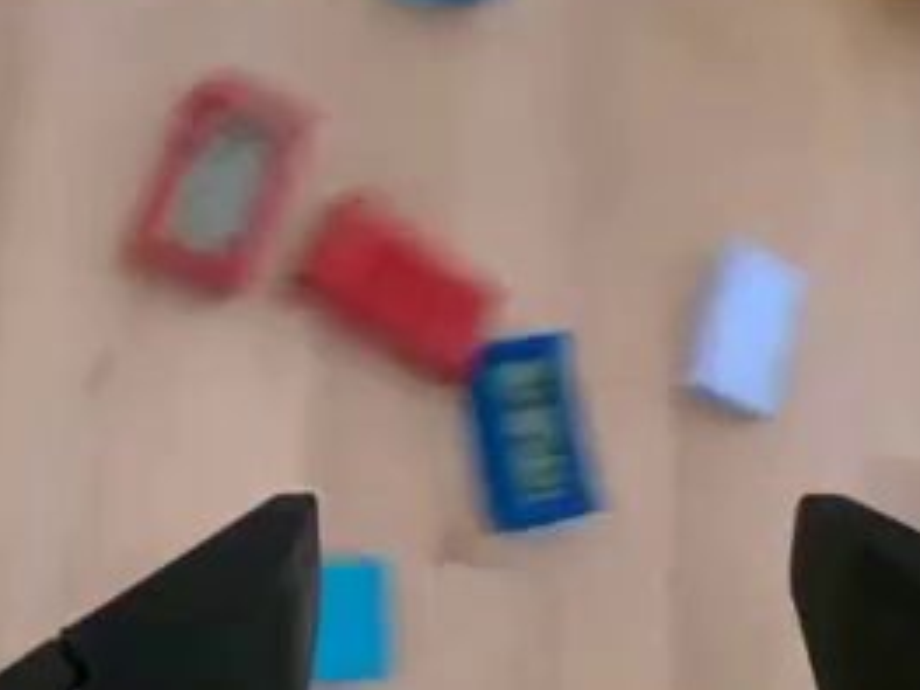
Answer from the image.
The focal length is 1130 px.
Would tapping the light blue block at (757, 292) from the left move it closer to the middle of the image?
no
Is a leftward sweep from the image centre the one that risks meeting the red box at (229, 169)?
yes
